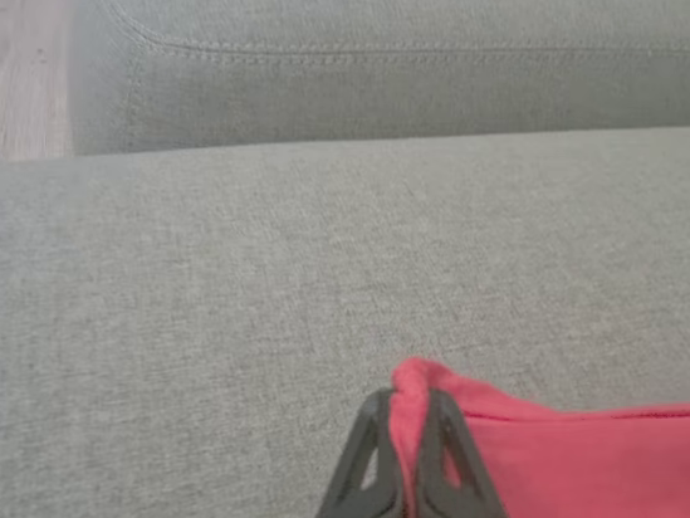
Need to know how much deeper pixel column 409, row 23 is than pixel column 381, row 317.
A: 0.479 metres
B: 0.219 metres
C: 1.046 metres
D: 0.100 metres
B
Need to know how much deeper pixel column 456, row 99 is than pixel column 19, row 283.
A: 0.352 metres
B: 0.217 metres
C: 0.571 metres
B
Pixel column 664, row 381 to pixel column 180, row 342, how far?
A: 0.203 metres
B: 0.092 metres
C: 0.137 metres
C
